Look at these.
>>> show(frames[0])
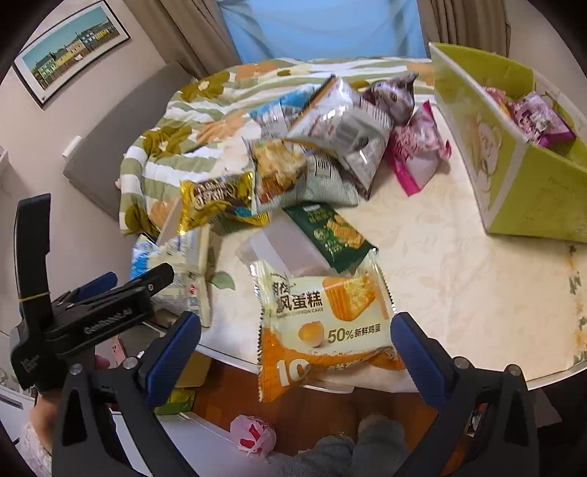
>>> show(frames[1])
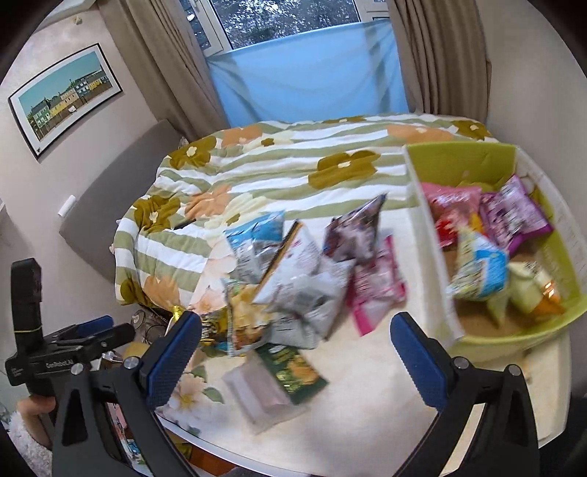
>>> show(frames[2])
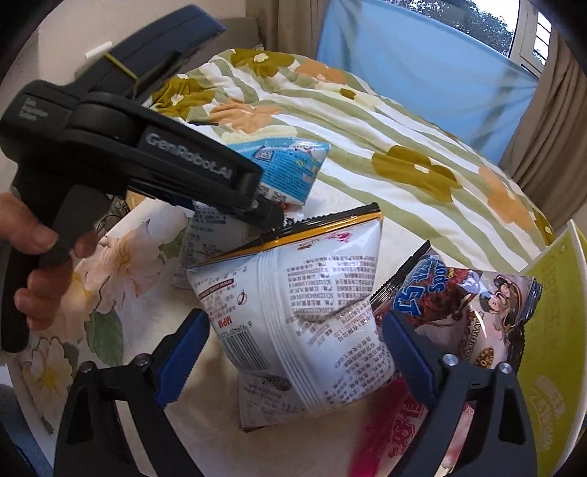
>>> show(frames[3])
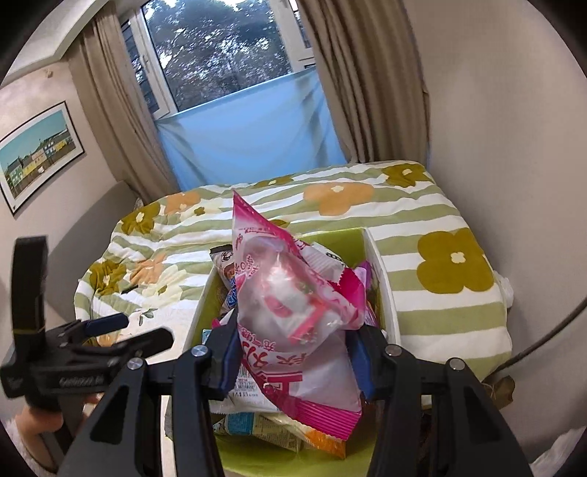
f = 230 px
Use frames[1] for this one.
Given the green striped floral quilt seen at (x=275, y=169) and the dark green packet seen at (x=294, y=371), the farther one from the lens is the green striped floral quilt.
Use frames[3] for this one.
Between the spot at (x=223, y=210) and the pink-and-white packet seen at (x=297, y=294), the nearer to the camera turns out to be the pink-and-white packet seen at (x=297, y=294).
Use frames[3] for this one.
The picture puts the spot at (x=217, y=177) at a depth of 140.1 cm.
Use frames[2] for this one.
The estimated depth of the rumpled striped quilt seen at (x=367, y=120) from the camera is 58.6 cm.
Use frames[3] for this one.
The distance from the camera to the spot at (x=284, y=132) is 119.5 cm.
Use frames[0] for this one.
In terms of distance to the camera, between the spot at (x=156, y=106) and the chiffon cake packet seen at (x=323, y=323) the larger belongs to the spot at (x=156, y=106).
